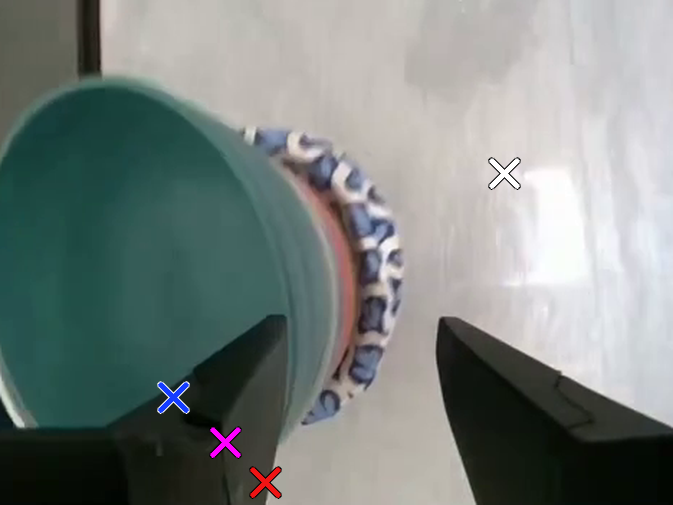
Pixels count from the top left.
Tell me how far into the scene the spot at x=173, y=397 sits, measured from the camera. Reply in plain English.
From the lens, the spot at x=173, y=397 is about 6.5 cm away.
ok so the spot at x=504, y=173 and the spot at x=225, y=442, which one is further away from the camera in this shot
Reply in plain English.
Of the pair the spot at x=504, y=173 and the spot at x=225, y=442, the one farther out is the spot at x=504, y=173.
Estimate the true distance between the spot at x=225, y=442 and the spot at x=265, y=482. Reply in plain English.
Between the spot at x=225, y=442 and the spot at x=265, y=482, the distance is 3.0 cm.
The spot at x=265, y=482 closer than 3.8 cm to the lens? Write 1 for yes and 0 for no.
0
